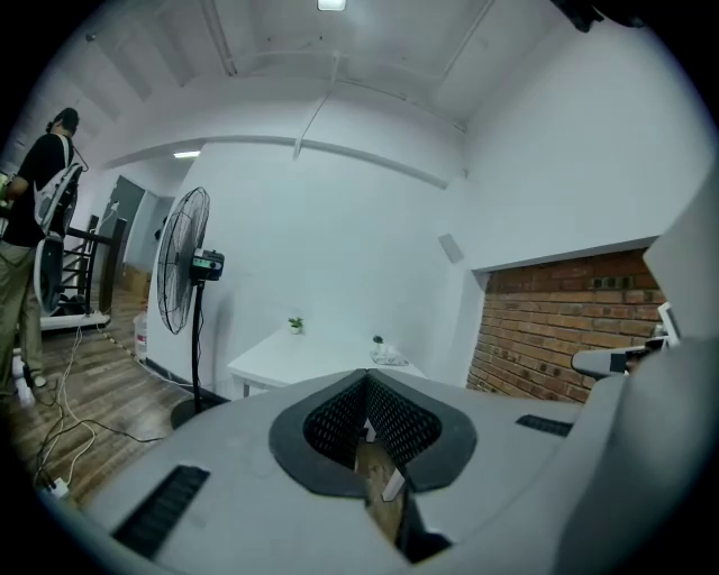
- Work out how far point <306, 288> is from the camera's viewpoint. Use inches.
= 40.1
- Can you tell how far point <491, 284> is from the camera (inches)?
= 39.2
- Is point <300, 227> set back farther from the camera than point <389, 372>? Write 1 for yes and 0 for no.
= 1
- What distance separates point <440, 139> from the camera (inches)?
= 45.3
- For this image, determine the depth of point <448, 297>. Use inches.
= 45.2
